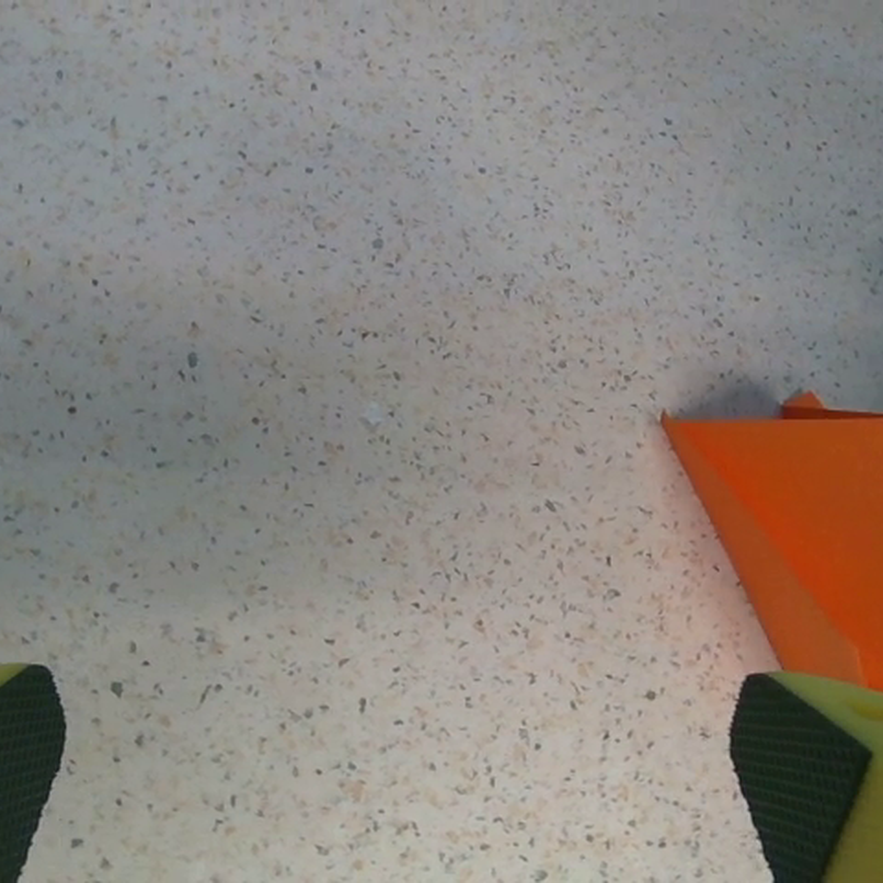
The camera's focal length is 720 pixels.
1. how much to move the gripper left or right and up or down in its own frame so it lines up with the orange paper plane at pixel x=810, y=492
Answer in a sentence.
The gripper should go 145 mm to the right and 57 mm down.
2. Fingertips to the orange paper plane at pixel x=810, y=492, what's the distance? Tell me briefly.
Something like 216 mm.
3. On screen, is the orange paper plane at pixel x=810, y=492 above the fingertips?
Yes.
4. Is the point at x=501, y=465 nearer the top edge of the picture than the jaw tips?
Yes.
